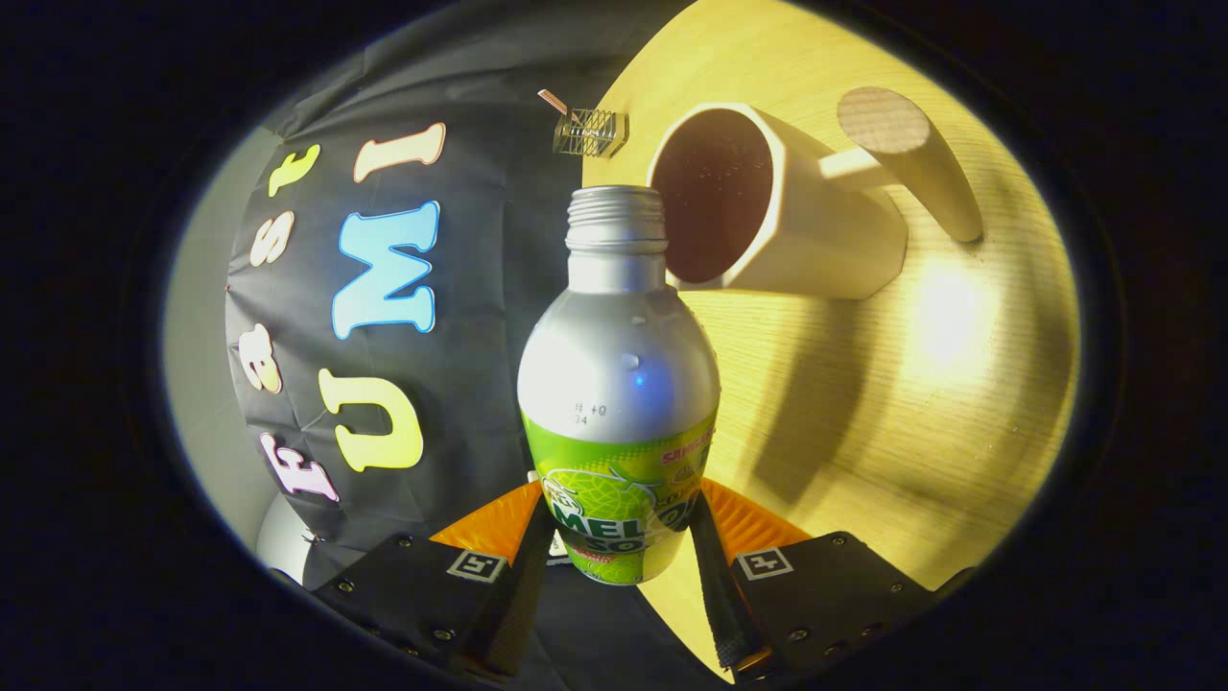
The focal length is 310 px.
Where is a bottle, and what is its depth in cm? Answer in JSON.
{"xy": [616, 382], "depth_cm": 7.4}
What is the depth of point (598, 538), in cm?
10.0
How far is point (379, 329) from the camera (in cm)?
55.3
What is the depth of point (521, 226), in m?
0.627
